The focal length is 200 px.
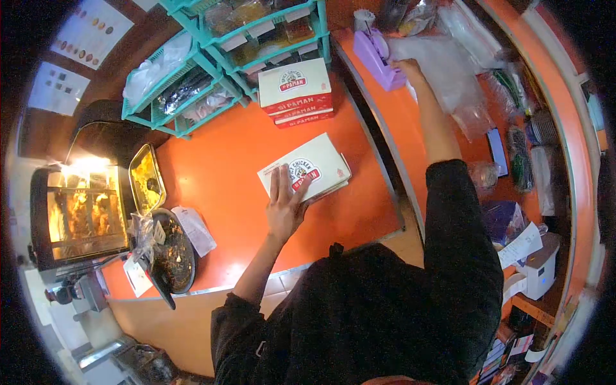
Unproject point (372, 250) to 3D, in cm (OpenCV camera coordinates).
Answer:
(14.5, 12.1, 44.6)

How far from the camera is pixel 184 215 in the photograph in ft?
1.961

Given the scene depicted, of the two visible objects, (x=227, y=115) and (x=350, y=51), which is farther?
(x=227, y=115)

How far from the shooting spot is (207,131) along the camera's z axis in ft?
2.124

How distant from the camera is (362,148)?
1.915ft

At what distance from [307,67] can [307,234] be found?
18.68 inches

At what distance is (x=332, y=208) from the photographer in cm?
59.9

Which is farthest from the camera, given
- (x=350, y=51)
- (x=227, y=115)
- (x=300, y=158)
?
(x=227, y=115)

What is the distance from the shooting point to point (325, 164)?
0.413 m

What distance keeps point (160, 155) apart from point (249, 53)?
1.849 ft

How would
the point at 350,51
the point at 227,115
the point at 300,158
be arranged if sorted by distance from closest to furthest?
the point at 300,158, the point at 350,51, the point at 227,115

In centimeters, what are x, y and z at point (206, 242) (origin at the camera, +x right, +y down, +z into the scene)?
(-37.3, 15.3, 62.2)

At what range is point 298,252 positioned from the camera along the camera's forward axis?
0.596 metres

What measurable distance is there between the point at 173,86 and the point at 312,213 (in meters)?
0.608

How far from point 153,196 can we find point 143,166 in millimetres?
145

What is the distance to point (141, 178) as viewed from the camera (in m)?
0.655

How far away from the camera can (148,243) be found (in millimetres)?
588

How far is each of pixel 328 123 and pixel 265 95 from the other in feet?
0.845

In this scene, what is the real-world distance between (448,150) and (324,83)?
1.018ft

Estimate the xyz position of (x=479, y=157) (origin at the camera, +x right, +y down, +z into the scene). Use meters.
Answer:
(0.455, -0.112, 0.382)

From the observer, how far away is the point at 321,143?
0.413m

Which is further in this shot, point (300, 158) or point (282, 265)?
point (282, 265)
